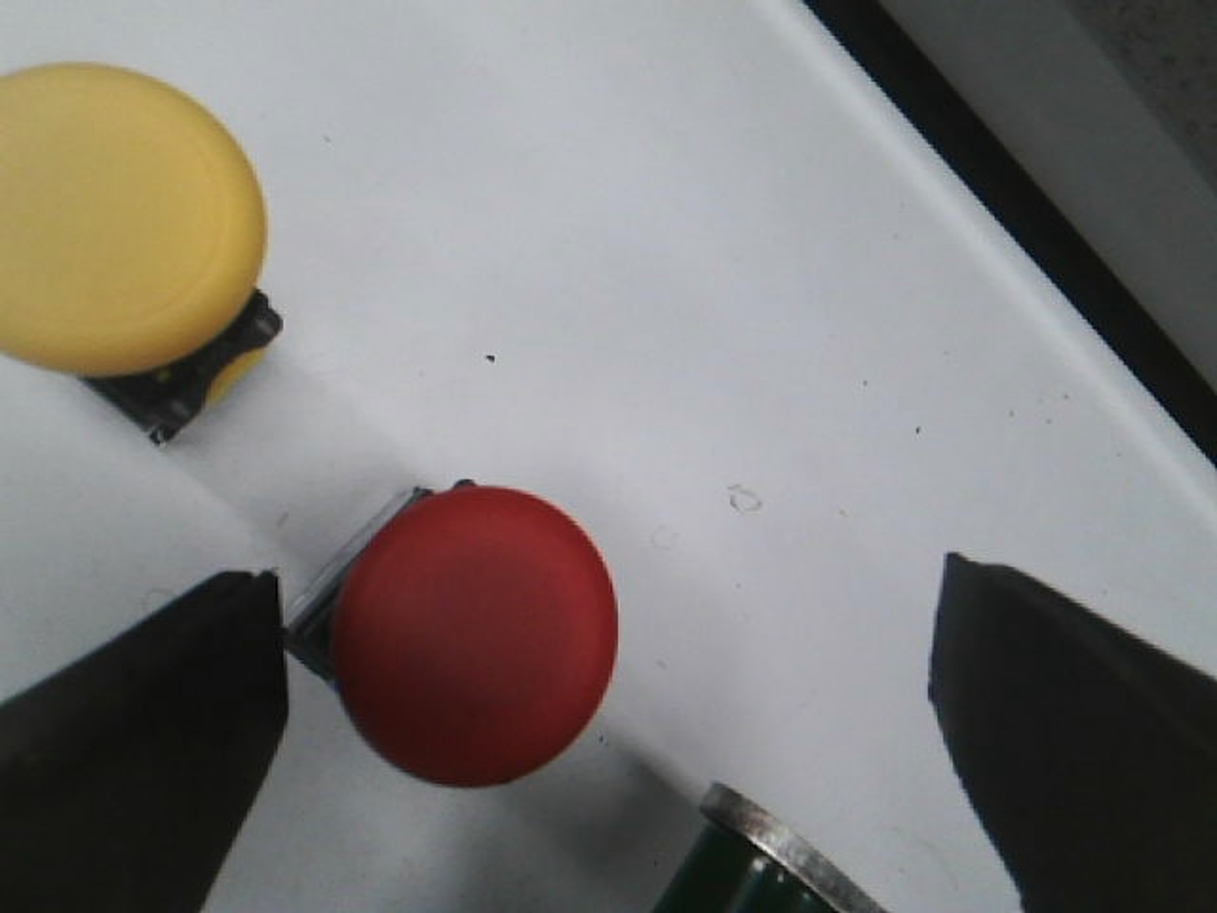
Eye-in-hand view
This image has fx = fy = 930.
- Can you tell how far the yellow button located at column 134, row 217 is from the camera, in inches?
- The yellow button located at column 134, row 217 sits about 4.5 in away.
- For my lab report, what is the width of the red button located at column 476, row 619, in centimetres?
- Maybe 3.8 cm.
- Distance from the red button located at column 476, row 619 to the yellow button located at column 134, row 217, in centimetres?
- The distance is about 6.5 cm.
